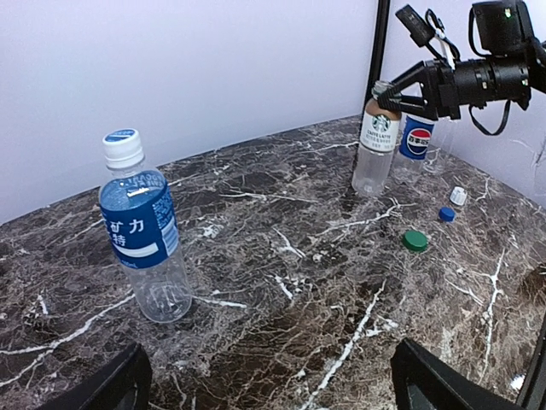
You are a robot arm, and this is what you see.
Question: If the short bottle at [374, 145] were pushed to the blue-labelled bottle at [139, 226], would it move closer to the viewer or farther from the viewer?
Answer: Closer.

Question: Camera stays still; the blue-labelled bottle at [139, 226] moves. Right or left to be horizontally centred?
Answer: Right.

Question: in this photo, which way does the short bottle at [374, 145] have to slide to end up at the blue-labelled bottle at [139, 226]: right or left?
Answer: Left.

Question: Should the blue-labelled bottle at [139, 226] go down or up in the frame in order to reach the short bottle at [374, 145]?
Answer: Up.

